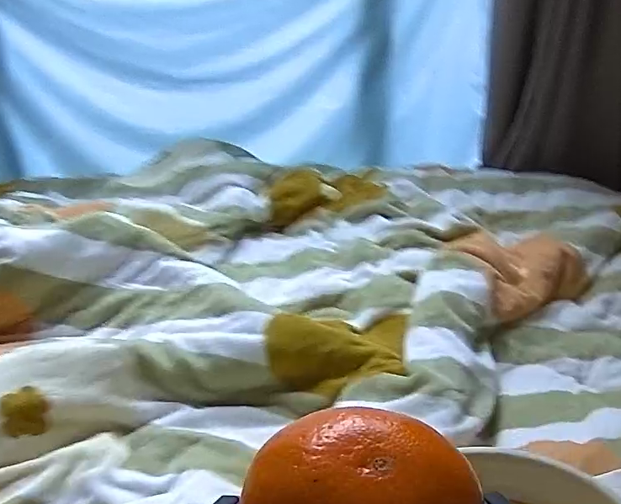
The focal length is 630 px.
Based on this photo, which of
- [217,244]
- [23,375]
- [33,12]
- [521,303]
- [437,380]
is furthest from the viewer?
[33,12]

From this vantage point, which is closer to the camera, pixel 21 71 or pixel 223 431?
pixel 223 431

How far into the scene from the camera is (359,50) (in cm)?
141.1

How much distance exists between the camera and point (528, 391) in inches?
28.19

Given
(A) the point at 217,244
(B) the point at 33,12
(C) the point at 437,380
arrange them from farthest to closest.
(B) the point at 33,12, (A) the point at 217,244, (C) the point at 437,380

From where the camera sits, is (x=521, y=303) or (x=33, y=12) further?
(x=33, y=12)

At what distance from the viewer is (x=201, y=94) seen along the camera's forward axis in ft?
4.673

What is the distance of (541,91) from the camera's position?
1.290 m

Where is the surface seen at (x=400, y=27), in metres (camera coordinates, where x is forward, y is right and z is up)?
(1.392, 0.198, 0.529)

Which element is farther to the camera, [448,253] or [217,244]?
[217,244]

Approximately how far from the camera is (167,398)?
0.696 m

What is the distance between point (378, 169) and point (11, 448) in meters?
0.863

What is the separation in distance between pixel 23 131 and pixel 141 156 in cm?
31.1

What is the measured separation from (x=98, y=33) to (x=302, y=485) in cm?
143.0

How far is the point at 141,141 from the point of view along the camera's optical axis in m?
1.457

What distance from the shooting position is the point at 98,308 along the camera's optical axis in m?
0.833

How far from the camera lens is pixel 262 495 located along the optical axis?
12.2 centimetres

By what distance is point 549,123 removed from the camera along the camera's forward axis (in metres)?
1.329

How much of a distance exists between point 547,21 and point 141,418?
3.649 ft

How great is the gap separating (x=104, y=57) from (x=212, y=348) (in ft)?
3.063

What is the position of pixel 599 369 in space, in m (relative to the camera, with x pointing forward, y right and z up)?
(0.745, 0.374, -0.144)

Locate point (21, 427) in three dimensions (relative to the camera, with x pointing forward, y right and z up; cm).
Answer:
(63.5, -32.9, -18.3)

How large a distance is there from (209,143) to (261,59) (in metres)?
0.260
